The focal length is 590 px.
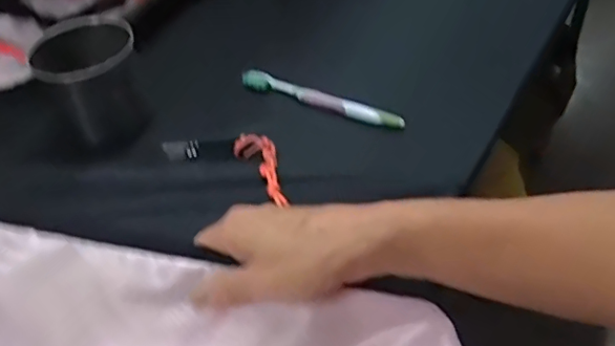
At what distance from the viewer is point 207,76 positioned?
1082 millimetres

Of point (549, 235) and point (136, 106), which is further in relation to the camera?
point (136, 106)

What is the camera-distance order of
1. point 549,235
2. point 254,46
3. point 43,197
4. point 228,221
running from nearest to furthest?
1. point 549,235
2. point 228,221
3. point 43,197
4. point 254,46

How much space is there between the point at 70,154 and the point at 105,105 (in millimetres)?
62

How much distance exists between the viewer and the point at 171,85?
3.566ft

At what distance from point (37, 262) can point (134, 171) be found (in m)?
0.188

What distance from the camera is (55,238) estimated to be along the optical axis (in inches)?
15.80

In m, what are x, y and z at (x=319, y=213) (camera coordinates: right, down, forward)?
(0.007, 0.024, 0.344)

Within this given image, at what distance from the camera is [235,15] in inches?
40.46

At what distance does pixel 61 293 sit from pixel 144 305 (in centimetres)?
5.8

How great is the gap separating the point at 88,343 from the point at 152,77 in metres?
0.759

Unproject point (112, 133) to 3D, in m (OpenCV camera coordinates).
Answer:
(-0.196, -0.040, 0.595)

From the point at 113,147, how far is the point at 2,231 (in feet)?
0.637

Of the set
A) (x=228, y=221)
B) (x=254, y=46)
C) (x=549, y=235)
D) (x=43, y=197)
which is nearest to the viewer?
(x=549, y=235)

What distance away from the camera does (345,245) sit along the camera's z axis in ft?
1.066

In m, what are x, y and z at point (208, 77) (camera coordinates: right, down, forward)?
(-0.182, -0.177, 1.084)

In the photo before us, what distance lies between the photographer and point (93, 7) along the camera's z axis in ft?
2.217

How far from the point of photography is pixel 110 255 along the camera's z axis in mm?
395

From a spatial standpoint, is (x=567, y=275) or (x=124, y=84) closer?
(x=567, y=275)

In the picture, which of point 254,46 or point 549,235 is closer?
point 549,235

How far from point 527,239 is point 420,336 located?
0.289ft

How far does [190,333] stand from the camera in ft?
1.241

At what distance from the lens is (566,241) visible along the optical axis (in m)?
0.317
